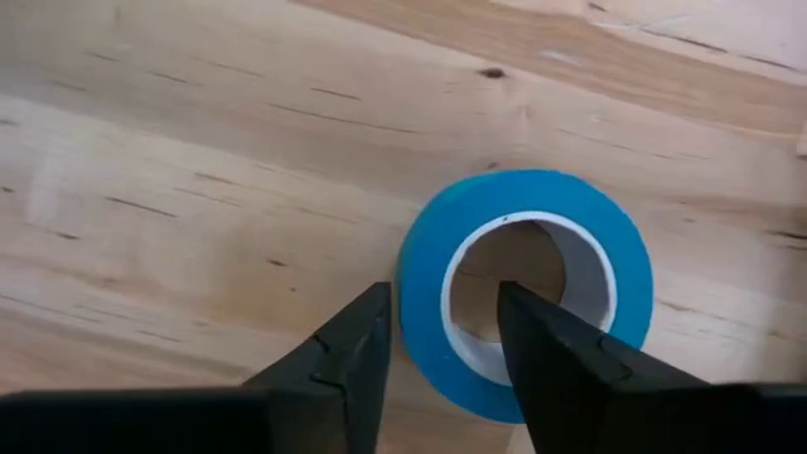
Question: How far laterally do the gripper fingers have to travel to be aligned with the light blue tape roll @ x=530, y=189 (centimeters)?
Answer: 1.5 centimeters right

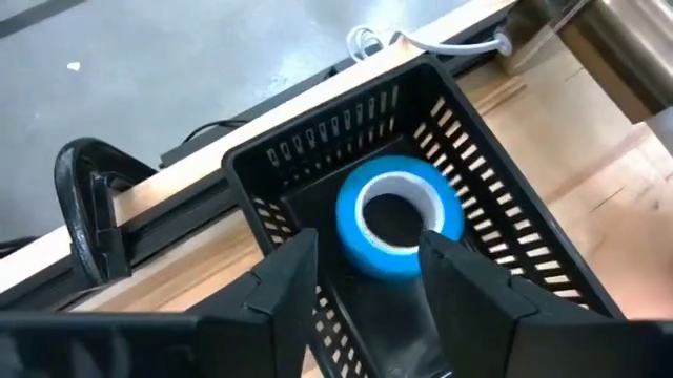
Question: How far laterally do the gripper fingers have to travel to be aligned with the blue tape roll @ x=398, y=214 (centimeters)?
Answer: 2.3 centimeters right

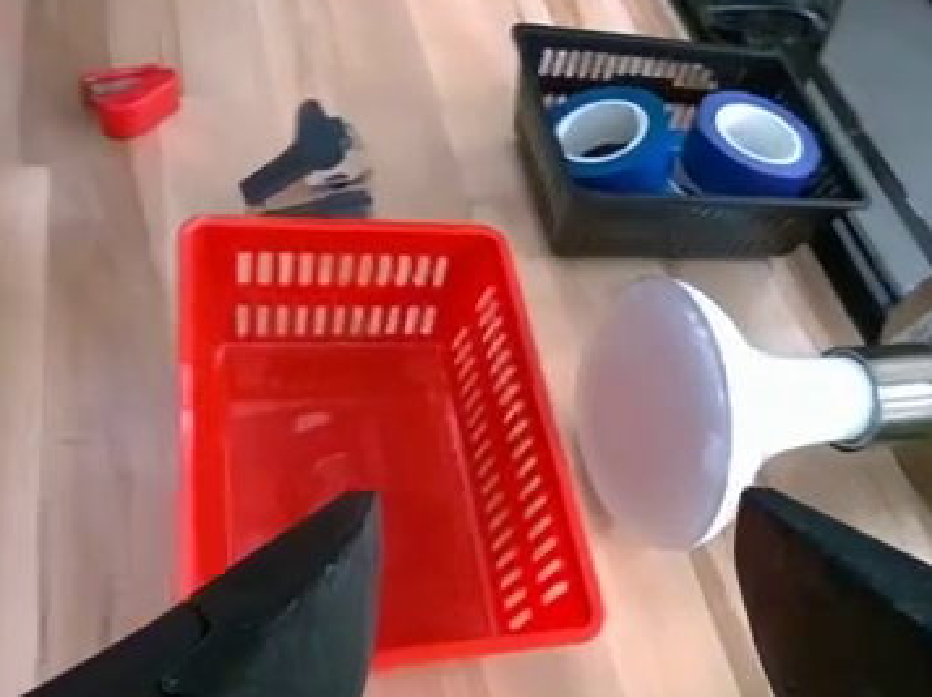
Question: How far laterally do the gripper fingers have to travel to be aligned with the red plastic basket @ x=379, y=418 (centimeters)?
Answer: 5.4 centimeters left

